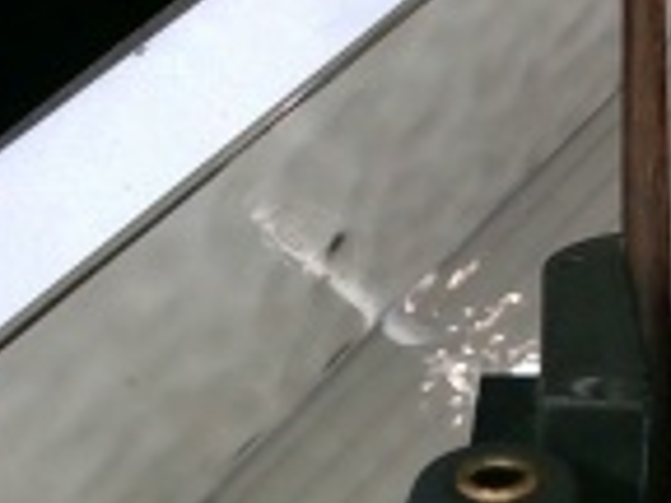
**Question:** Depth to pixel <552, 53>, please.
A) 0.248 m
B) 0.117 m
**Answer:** A

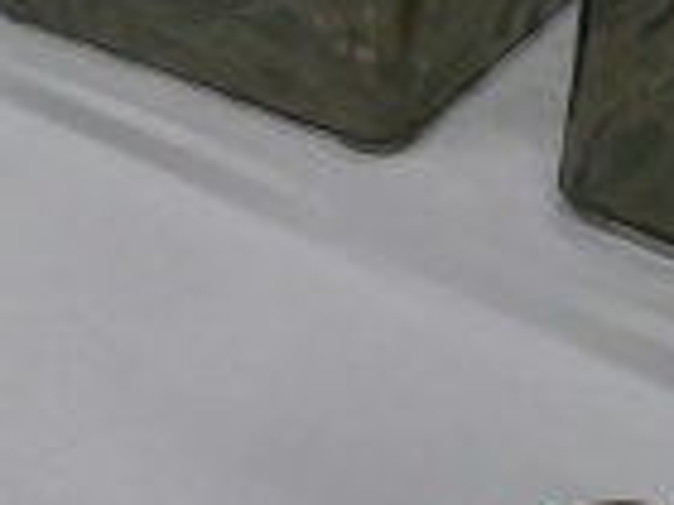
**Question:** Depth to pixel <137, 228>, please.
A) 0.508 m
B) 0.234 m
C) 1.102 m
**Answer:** B

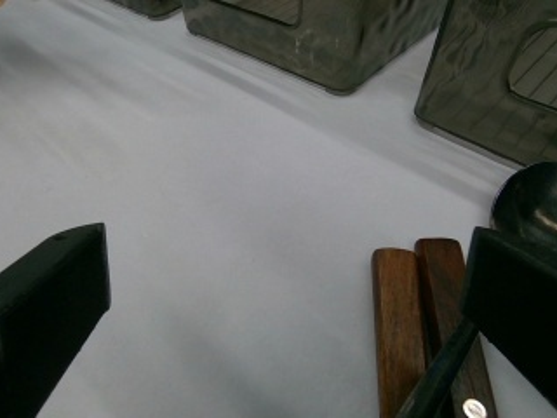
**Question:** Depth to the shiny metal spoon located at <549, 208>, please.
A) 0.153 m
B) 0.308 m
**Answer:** A

